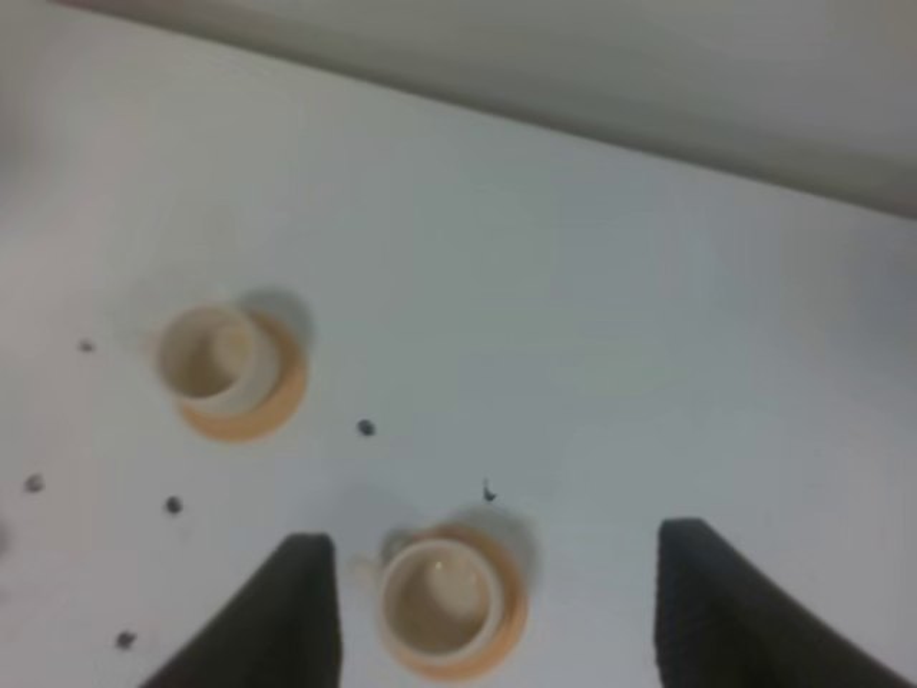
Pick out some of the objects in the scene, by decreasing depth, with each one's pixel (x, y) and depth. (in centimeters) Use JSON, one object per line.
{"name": "small dark pebble", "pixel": [35, 483], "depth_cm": 48.2}
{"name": "round wooden coaster", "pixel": [284, 400], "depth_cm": 47.1}
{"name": "white cup", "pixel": [217, 361], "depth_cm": 45.9}
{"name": "small dark pebble", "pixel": [125, 641], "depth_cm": 45.0}
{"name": "round wooden coaster", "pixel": [513, 627], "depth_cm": 42.4}
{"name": "white cup", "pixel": [439, 602], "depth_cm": 42.1}

